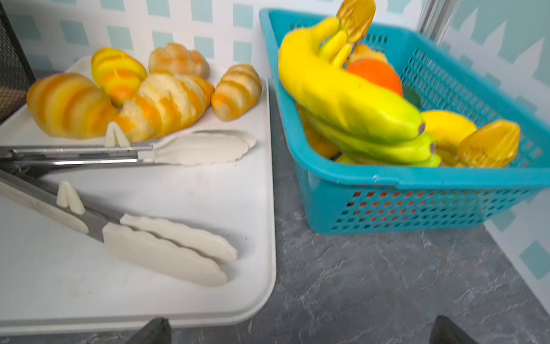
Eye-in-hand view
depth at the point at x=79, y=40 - 17.2 inches.
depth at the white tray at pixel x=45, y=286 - 7.8 inches.
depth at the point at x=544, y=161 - 9.0 inches.
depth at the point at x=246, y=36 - 17.5 inches.
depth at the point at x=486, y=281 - 9.1 inches.
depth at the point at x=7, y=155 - 9.5 inches.
